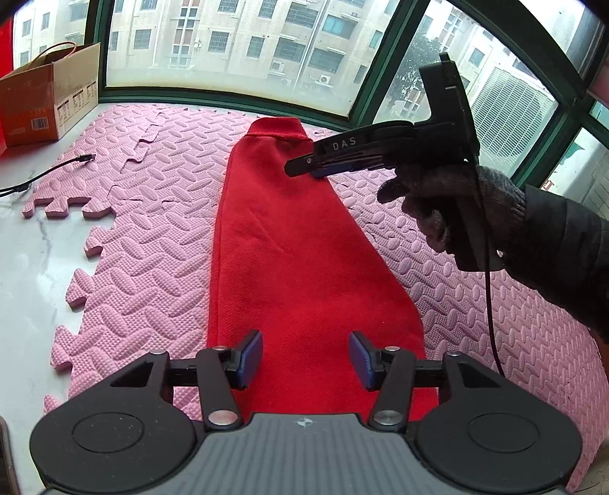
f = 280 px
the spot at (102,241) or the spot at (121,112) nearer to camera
the spot at (102,241)
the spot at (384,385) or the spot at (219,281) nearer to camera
the spot at (384,385)
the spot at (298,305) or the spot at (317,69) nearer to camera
the spot at (298,305)
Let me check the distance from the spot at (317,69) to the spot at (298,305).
~51.7 cm
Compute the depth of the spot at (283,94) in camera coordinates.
~51.8 cm
